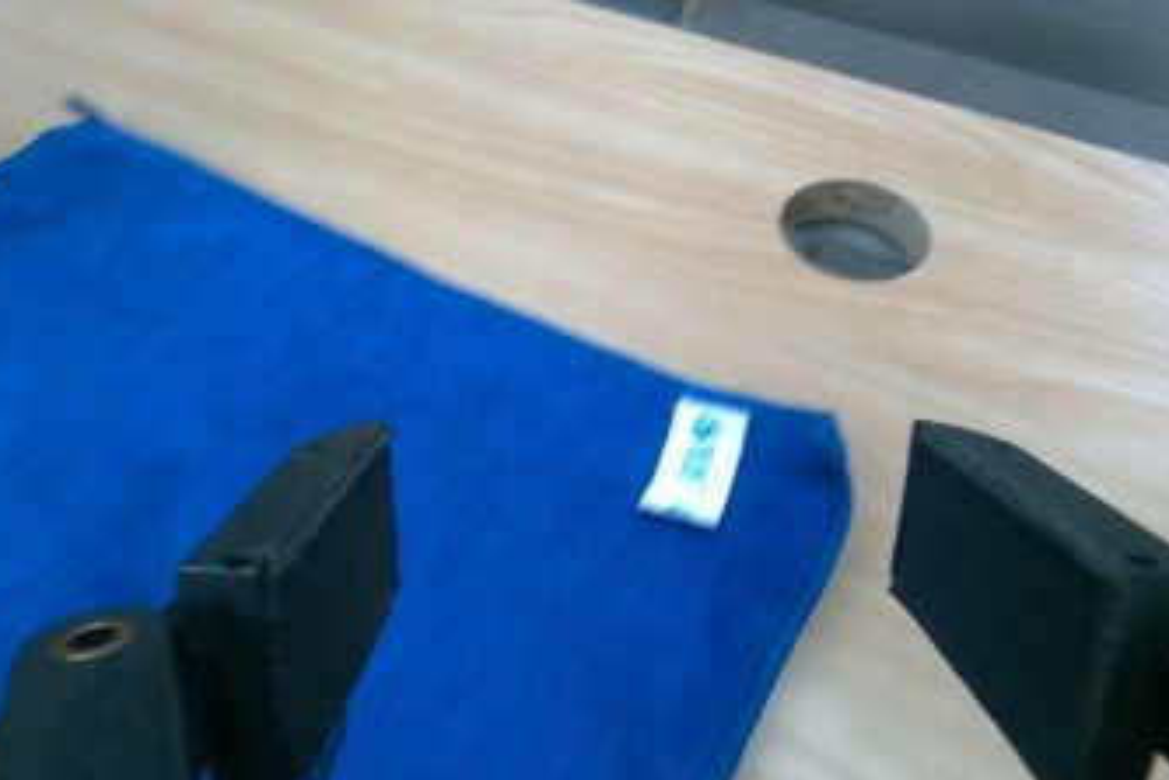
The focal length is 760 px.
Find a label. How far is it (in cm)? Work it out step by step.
Location: (691, 487)
Opposite edges: (664, 450), (734, 474)
Size in pixels = √((734 − 664)² + (474 − 450)²) = 74 px
Physical size ≈ 1.9 cm
Depth = focal length × physical size / size in pixels = 760 × 1.9 / 74 = 19.5 cm
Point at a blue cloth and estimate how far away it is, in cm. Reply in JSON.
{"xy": [117, 327], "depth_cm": 23.5}
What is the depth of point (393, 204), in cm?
26.7
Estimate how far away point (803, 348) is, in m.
0.228
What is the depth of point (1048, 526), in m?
0.073
